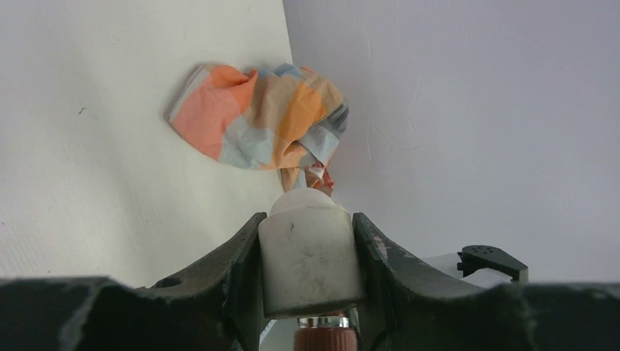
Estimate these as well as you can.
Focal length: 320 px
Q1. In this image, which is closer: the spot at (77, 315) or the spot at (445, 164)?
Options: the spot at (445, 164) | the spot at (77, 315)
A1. the spot at (77, 315)

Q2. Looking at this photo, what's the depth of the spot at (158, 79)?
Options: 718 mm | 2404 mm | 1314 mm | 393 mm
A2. 393 mm

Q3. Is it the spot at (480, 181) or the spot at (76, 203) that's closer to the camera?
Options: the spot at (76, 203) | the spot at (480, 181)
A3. the spot at (76, 203)

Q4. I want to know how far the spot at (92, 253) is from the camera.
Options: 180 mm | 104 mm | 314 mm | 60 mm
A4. 314 mm

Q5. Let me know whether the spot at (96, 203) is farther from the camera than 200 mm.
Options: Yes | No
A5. Yes

